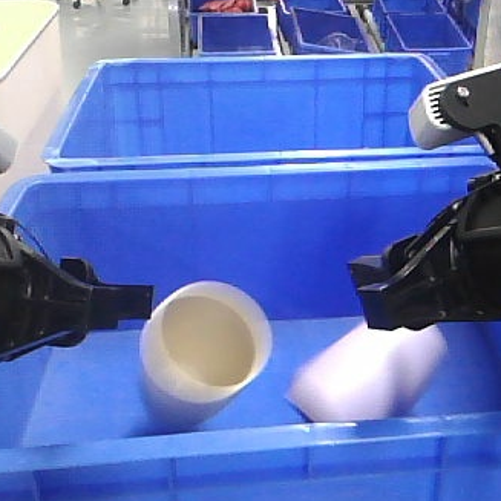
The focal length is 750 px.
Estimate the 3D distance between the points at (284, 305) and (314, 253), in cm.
6.0
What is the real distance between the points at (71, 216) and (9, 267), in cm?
27.0
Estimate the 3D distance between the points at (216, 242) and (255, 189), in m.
0.062
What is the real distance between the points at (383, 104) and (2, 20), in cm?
50.5
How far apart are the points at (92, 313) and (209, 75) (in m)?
0.643
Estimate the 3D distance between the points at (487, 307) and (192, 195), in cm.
34.3
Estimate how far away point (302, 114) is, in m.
0.995
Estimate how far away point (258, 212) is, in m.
0.661
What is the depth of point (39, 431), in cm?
58.4
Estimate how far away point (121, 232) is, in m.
0.655
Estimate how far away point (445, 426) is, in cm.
37.9
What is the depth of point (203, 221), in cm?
65.9
